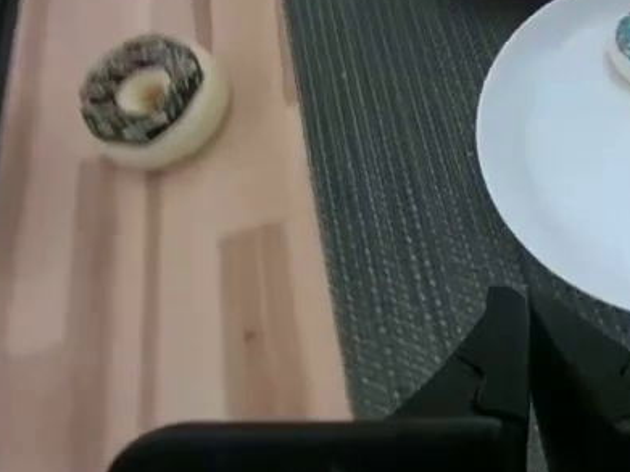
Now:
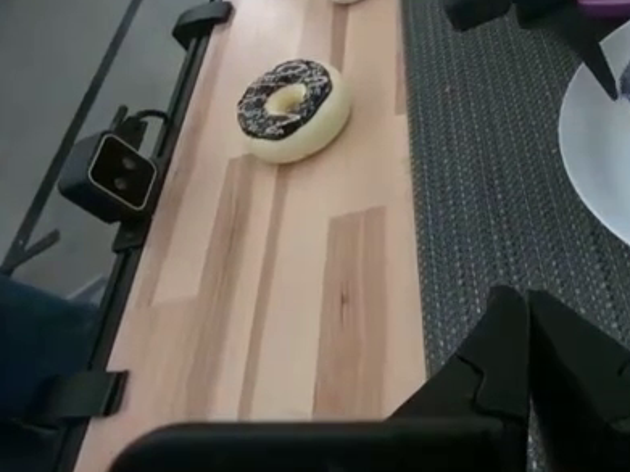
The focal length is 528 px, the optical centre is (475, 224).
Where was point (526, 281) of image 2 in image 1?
[449, 306]
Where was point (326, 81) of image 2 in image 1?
[194, 68]
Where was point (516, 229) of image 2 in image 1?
[434, 248]
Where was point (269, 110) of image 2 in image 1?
[124, 105]
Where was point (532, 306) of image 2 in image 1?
on the gripper
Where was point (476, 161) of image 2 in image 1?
[384, 166]
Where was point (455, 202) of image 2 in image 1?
[364, 216]
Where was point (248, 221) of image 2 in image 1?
[117, 242]
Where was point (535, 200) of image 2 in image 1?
[453, 213]
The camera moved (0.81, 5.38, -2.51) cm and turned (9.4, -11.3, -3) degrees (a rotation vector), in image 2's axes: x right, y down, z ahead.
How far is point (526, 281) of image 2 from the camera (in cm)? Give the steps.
Match in image 1: (449, 306)
Lens distortion: small
Without the rotation = (449, 306) rotated by (-9.4, 11.3, 3) degrees = (548, 401)
Shift in y = 401 - 281 = 120 px
Pixels from centre = 401 - 224 = 177 px
Depth = (focal length * move down - pixels from centre * move ahead) / shift = (528 * 5.38 - 177 * (-2.51)) / 120 = (2840.64 - (-444.27)) / 120 = 3284.91 / 120 = 27.4 cm
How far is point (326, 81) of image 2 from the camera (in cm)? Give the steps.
Match in image 1: (194, 68)
Lens distortion: small
Without the rotation = (194, 68) rotated by (-9.4, 11.3, 3) degrees = (329, 157)
Shift in y = 157 - 81 = 76 px
Pixels from centre = 157 - 224 = -67 px
Depth = (focal length * move down - pixels from centre * move ahead) / shift = (528 * 5.38 - (-67) * (-2.51)) / 76 = (2840.64 - 168.17) / 76 = 2672.47 / 76 = 35.2 cm
